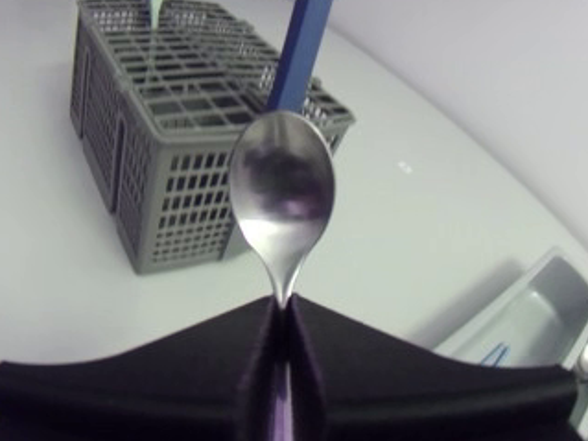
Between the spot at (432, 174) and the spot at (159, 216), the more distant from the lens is the spot at (432, 174).
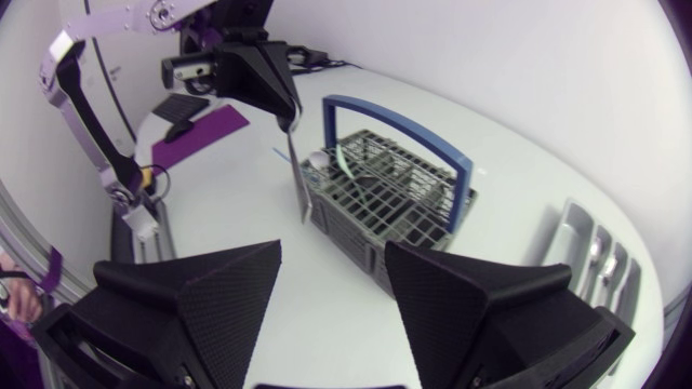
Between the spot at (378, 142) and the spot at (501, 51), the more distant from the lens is the spot at (501, 51).
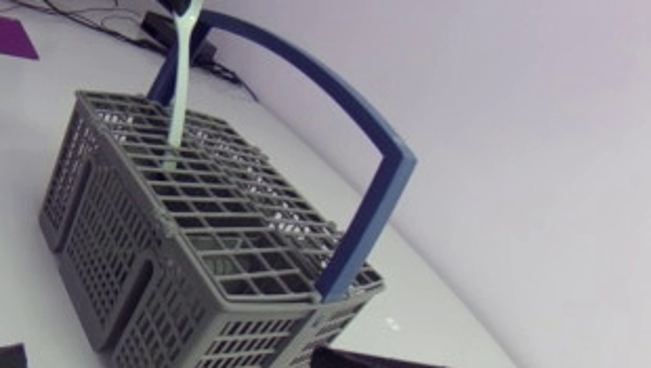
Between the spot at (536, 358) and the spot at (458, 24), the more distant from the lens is the spot at (458, 24).
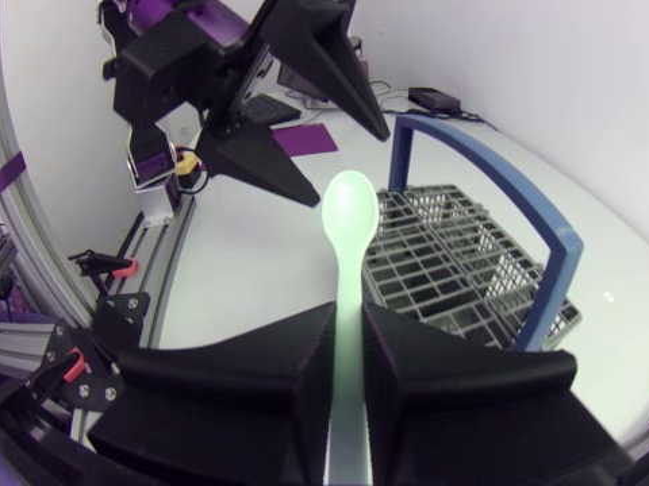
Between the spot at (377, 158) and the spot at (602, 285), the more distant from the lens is the spot at (377, 158).
